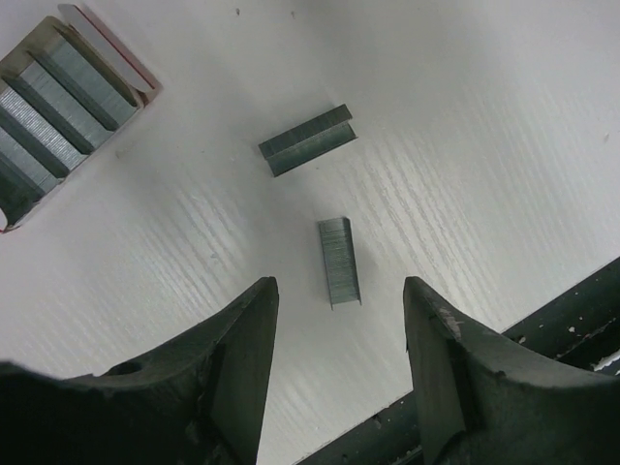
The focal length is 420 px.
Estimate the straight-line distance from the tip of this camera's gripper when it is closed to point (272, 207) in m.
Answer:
0.04

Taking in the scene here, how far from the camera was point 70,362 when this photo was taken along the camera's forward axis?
0.581ft

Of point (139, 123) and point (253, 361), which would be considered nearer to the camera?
point (253, 361)

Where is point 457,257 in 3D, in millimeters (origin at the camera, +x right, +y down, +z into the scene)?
(64, 11, 178)

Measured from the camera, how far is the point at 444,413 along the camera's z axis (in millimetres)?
88

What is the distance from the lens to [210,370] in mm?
75

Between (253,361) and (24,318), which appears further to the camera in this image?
(24,318)

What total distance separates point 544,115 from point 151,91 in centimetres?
15.9

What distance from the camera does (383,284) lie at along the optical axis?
178 millimetres

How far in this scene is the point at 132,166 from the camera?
0.548 ft

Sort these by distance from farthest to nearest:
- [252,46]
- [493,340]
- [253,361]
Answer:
1. [252,46]
2. [253,361]
3. [493,340]

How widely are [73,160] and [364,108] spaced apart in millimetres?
112

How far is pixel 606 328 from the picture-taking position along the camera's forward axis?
191mm

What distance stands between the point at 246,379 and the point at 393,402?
0.11 m

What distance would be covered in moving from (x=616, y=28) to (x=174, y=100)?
0.606ft

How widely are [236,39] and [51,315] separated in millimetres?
130

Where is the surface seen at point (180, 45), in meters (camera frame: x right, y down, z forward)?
(-0.048, -0.070, 0.161)

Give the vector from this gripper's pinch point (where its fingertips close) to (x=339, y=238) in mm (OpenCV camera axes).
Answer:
(1, -16, 23)

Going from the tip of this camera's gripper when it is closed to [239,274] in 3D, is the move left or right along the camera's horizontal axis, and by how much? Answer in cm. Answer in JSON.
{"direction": "left", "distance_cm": 3.9}

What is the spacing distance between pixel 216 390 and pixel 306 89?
0.404ft

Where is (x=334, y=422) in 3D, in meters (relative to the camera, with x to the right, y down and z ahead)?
(0.011, 0.085, 0.187)

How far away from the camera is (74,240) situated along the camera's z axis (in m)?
0.17

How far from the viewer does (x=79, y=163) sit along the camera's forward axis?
16.3 centimetres

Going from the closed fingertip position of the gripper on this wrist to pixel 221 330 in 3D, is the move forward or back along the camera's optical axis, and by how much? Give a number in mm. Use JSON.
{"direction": "back", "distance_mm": 52}

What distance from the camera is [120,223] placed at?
17.0cm

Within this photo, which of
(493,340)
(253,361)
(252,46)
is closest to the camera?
(493,340)
